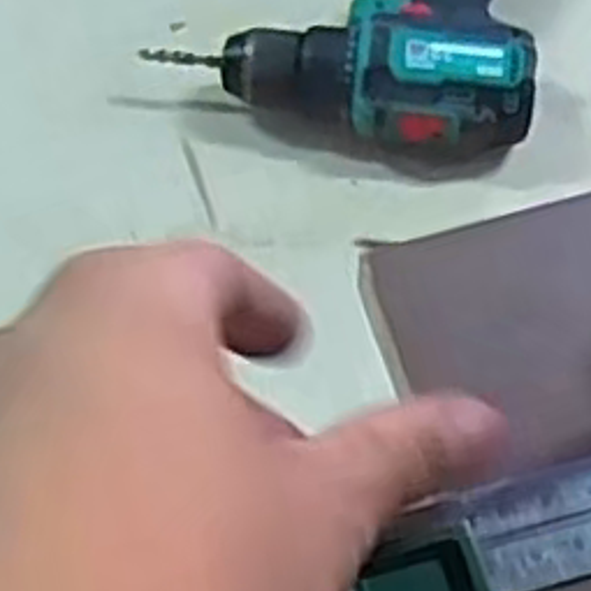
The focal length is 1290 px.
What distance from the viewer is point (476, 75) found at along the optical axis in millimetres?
631

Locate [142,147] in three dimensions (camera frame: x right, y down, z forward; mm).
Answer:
(-80, -77, 688)

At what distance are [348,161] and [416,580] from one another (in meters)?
0.42

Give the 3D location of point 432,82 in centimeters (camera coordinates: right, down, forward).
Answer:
(6.6, -10.3, 63.0)

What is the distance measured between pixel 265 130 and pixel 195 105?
0.04 m

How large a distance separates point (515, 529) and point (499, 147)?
0.41 m

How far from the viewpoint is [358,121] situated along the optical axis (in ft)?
2.11

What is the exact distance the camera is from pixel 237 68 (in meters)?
0.65

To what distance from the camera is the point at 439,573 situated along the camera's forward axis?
264 mm

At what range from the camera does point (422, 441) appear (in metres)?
0.25

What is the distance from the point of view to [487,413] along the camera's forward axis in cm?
25.7

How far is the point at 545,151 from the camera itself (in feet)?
2.18

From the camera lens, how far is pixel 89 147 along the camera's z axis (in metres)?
0.69

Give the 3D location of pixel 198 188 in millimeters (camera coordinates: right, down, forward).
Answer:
(-48, -53, 652)

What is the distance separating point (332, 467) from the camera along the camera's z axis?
22.5 centimetres
